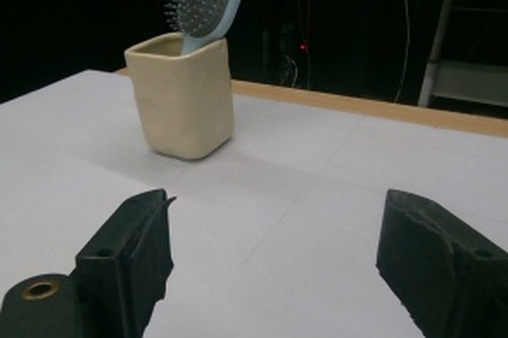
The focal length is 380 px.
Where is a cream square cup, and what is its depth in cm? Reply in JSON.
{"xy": [182, 85], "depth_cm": 33.7}
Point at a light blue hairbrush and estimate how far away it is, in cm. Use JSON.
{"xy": [201, 18], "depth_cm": 36.0}
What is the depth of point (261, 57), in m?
1.897
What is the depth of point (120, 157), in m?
0.413
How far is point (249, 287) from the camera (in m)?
0.253
